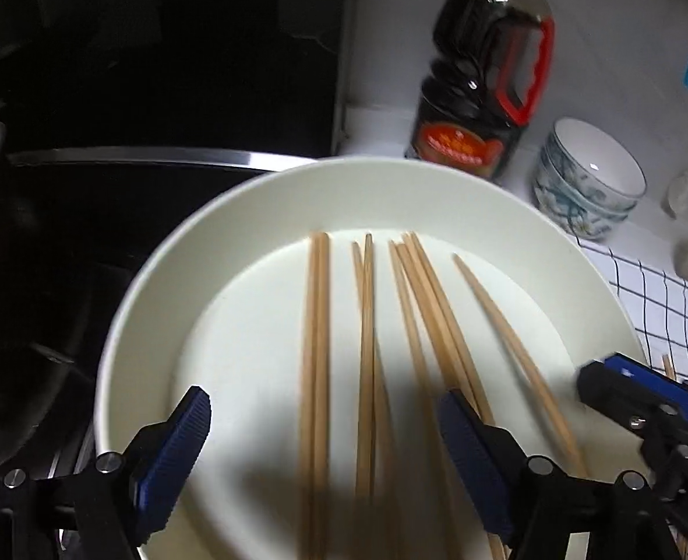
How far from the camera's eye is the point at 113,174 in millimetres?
329

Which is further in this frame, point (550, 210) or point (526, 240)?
point (550, 210)

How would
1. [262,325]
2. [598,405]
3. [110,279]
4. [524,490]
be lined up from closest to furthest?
[524,490], [598,405], [262,325], [110,279]

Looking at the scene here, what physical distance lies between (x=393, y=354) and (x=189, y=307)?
123mm

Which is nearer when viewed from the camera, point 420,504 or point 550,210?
point 420,504

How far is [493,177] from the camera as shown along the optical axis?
11.60 inches

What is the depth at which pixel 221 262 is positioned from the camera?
208mm

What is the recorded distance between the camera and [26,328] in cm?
14.2

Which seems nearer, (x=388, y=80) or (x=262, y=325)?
(x=262, y=325)

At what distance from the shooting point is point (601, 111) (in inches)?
11.73

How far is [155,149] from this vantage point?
34.2cm

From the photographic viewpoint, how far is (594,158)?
0.948 ft

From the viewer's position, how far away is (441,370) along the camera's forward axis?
0.205 m

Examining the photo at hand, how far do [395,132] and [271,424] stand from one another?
0.326 m

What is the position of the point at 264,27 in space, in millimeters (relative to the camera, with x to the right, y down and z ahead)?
(-62, -207, 235)

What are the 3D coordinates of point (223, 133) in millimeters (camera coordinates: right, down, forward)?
(-118, -148, 324)

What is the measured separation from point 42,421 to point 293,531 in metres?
0.152

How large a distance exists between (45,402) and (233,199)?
162 mm

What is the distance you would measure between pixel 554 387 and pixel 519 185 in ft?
0.823

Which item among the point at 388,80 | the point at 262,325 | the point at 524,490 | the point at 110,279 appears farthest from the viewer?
the point at 388,80

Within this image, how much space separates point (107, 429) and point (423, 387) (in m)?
0.166

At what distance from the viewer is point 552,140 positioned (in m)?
0.286

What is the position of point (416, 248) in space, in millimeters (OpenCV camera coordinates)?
(52, -23, 255)
